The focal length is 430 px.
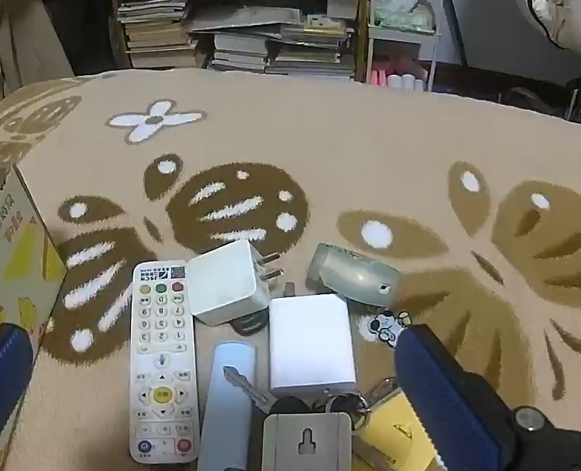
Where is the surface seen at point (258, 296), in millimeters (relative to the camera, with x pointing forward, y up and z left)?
(269, -38, 19)

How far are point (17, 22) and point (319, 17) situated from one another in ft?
2.72

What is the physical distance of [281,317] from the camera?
0.27 metres

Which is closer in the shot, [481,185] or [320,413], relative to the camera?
[320,413]

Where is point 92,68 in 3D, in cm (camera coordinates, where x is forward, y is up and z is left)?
(107.3, 48.2, 56.0)

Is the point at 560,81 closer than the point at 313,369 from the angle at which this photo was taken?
No

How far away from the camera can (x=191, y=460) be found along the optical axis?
0.22m

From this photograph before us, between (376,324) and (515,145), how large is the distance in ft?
0.97

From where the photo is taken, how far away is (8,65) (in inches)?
36.16

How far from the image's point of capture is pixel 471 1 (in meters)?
1.14

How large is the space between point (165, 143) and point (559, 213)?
1.305 feet

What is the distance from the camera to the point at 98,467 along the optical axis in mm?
211

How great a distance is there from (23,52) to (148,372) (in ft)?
3.60

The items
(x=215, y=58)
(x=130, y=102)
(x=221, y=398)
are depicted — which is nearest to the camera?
(x=221, y=398)

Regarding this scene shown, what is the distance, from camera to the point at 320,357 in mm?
250

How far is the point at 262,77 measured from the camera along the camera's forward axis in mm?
529

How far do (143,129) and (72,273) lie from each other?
0.638ft

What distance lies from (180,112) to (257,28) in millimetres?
730

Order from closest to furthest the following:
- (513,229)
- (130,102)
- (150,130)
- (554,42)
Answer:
(513,229) → (150,130) → (130,102) → (554,42)

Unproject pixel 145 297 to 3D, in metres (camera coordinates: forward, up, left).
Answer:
(0.280, -0.043, 0.097)

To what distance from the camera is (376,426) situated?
0.24 meters

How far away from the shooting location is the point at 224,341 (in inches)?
10.14

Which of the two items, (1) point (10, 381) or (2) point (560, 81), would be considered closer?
(1) point (10, 381)
